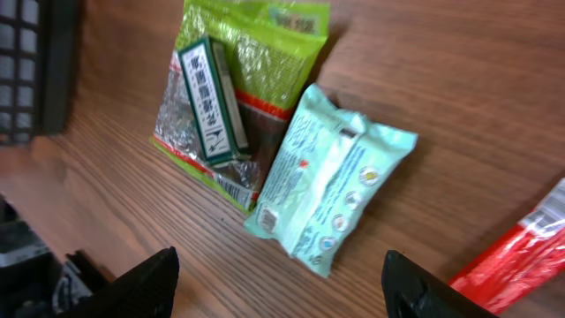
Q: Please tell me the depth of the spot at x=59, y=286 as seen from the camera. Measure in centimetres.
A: Around 43.1 cm.
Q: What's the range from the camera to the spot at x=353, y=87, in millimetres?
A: 208 mm from the camera.
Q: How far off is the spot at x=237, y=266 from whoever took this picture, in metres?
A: It's about 0.280 m away.
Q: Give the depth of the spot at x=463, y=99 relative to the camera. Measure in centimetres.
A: That's 17.4 cm.
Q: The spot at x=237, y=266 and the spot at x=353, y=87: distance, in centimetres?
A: Around 19.7 cm, point to point.
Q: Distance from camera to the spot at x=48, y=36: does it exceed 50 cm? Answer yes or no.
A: No.
